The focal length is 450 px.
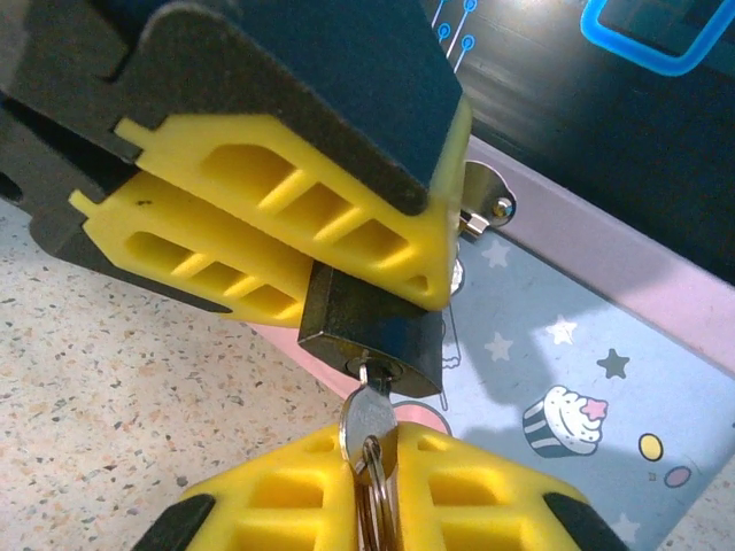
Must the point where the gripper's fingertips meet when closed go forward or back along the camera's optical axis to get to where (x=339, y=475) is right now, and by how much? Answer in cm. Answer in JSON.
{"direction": "back", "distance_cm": 2.4}

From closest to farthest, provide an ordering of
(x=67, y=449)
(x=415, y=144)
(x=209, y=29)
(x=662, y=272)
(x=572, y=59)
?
(x=209, y=29)
(x=415, y=144)
(x=662, y=272)
(x=67, y=449)
(x=572, y=59)

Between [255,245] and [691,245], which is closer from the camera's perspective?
[255,245]

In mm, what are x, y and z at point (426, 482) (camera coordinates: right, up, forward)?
(9, -30, 67)

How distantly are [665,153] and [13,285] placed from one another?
1.951 feet

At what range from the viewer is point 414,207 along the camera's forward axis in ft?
0.21

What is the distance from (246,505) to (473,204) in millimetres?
85

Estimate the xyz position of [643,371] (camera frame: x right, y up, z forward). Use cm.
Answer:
(6.3, -2.1, 10.2)

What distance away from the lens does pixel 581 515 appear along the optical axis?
5.8 cm

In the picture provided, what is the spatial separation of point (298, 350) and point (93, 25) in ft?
0.56

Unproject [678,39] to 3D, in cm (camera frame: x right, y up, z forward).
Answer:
(32.0, 25.0, 46.2)

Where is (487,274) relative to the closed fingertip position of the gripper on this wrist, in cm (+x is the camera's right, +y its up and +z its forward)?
(2.9, 3.6, 2.3)

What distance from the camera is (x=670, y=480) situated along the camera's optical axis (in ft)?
0.33

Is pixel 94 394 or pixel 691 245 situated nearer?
pixel 94 394

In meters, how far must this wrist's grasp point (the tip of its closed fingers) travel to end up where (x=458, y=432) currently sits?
0.03

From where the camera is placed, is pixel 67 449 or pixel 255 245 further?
pixel 67 449

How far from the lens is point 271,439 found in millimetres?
172

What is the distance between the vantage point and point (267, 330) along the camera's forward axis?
20.8 cm

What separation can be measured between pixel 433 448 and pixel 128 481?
115mm

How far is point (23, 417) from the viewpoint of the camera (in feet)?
0.48

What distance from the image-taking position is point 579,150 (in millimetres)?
548

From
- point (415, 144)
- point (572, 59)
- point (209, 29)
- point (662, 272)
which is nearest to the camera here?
point (209, 29)

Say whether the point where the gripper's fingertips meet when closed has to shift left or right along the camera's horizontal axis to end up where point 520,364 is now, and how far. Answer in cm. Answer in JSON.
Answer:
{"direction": "right", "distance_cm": 3.6}

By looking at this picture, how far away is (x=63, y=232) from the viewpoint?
2.89 inches

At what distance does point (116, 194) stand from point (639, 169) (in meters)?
0.59

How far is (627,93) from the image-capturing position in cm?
50.0

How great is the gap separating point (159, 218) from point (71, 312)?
147mm
